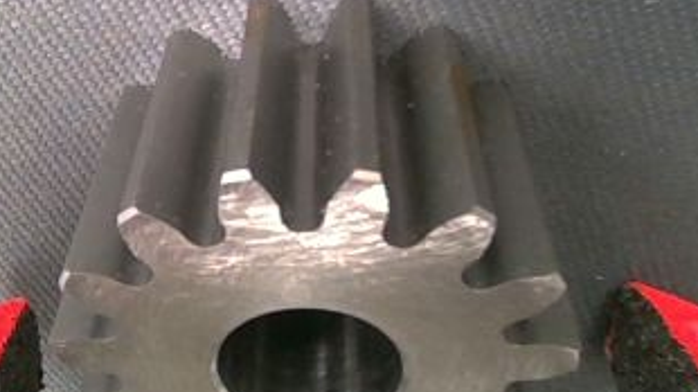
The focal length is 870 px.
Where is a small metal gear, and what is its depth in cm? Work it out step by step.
Location: (314, 287)
Edge pixels: (52, 334), (533, 189)
Span in the image = √((533 - 52)² + (334 - 189)²) = 502 px
Actual span ≈ 4.2 cm
Depth = focal length · actual span / span in the image = 870 · 4.2 / 502 = 7.3 cm
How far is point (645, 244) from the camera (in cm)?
8.7
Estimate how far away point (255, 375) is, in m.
0.081
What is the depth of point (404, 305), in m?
0.068
